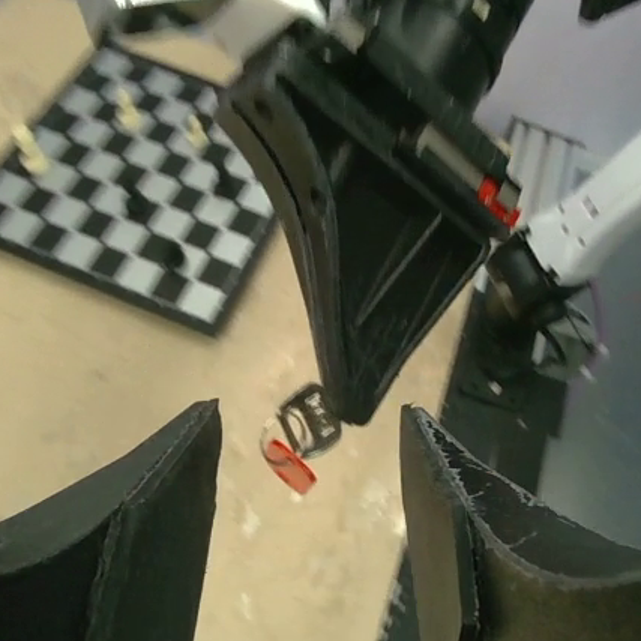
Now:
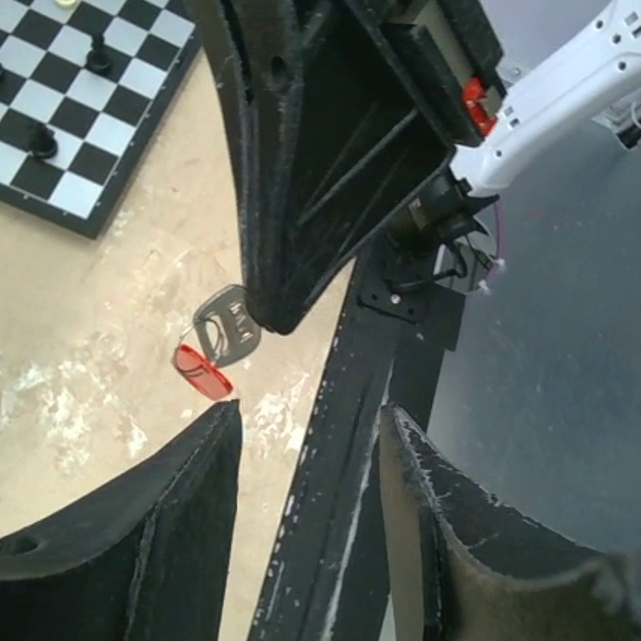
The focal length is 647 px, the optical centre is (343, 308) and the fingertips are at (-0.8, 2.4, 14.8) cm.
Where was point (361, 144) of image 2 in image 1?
[402, 250]
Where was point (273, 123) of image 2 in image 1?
[320, 240]
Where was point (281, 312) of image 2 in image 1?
[353, 404]
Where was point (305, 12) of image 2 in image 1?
[331, 151]
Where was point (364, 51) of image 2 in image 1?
[383, 174]
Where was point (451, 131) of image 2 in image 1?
[479, 228]
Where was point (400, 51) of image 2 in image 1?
[413, 169]
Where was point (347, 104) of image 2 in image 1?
[383, 217]
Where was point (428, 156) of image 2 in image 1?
[469, 254]
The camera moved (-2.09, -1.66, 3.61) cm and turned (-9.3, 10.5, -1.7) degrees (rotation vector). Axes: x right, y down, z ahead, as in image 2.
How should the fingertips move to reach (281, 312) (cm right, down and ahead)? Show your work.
Match in image 1: (353, 404)
Lens distortion: small
Corrected for the turn = (353, 404) rotated by (9.3, -10.5, 1.7) degrees = (232, 297)
Parallax in x = 232 - 281 = -49 px
Pixels from centre = 232 - 343 = -111 px
Depth = (focal length × move right - pixels from centre × move ahead) / parallax = (647 × (-2.09) - (-111) × 3.61) / (-49) = (-1352.23 - (-400.71)) / (-49) = -951.52 / (-49) = 19.4 cm
Right of the camera = (x - centre x) × depth / focal length = (281 - 343) × 19.4 / 647 = -1.9 cm
Down from the camera = (y - centre y) × depth / focal length = (312 - 308) × 19.4 / 647 = 0.1 cm
Offset = (right, down, depth) - fingertips = (-1.9, 0.1, 19.4) - (-0.8, 2.4, 14.8) = (-1.1, -2.3, 4.6) cm
Between the fingers? no
